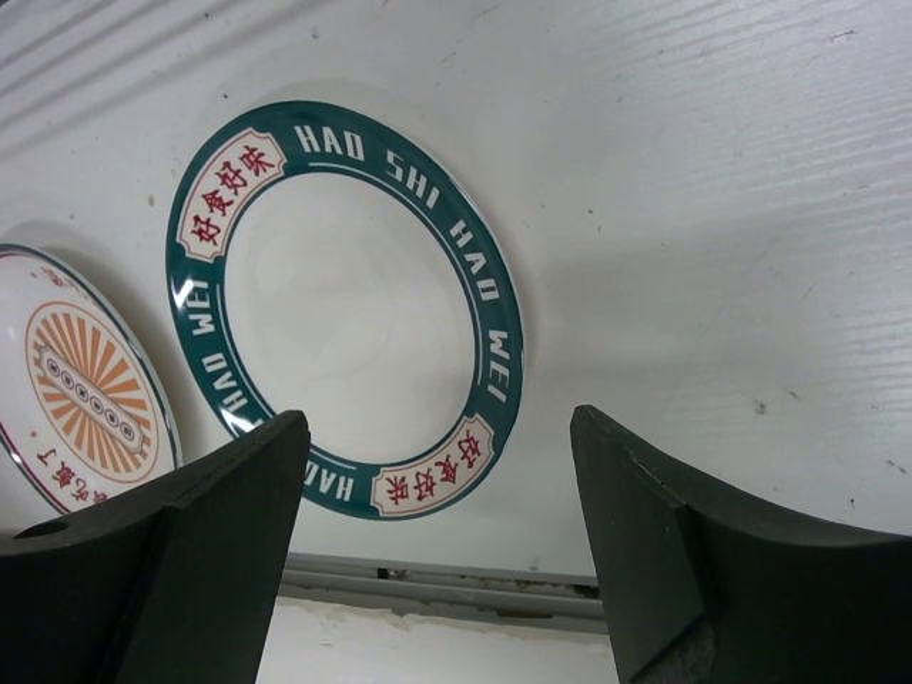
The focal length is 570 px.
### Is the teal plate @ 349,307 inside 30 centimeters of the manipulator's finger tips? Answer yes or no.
Yes

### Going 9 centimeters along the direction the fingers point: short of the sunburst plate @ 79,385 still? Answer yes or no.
Yes

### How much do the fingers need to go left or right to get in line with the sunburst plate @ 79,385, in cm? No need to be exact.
From here, 24 centimeters to the left.

